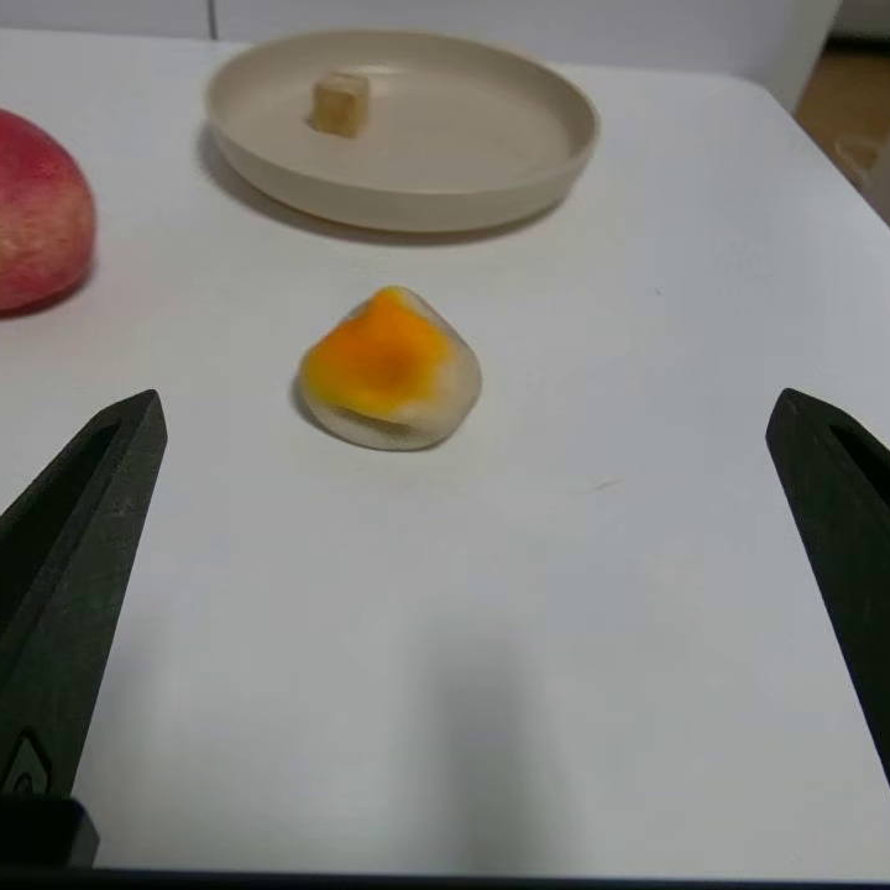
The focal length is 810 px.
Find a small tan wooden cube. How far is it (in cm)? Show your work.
Location: (341, 94)
Edge pixels: (336, 133), (344, 72)
Apparent size = sqrt((344 - 336)^2 + (133 - 72)^2) = 62 px
True size: about 3.3 cm
Depth = focal length * true size / apparent size = 810 * 3.3 / 62 = 43.1 cm
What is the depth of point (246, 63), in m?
0.46
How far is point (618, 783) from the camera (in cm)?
21.6
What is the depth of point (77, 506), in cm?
9.9
